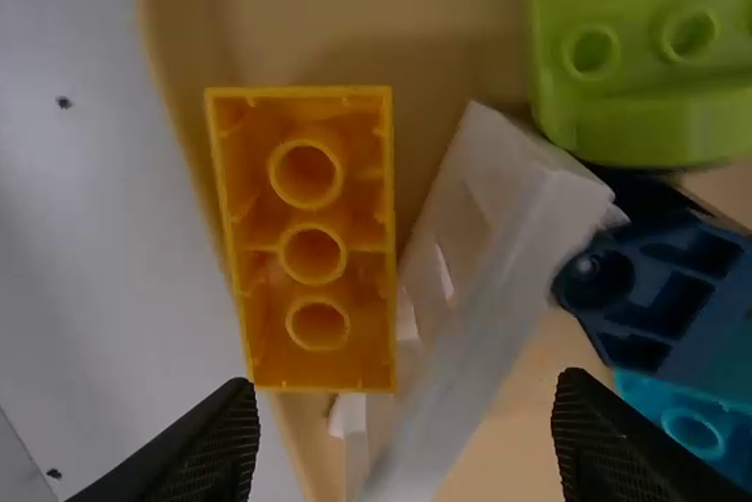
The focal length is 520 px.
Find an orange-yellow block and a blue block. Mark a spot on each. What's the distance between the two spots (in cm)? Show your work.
Orange-yellow block: pixel (300, 154), depth ≈ 10.2 cm
Blue block: pixel (660, 290), depth ≈ 9.7 cm
Difference across the image ≈ 7.4 cm
Depth difference = 10.2 - 9.7 = 0.5 cm
Distance = √(difference across the image² + depth difference²) = √(7.4² + 0.5²) = 7.4 cm
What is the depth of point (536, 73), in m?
0.092
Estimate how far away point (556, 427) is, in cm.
9.5
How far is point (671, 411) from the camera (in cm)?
11.7
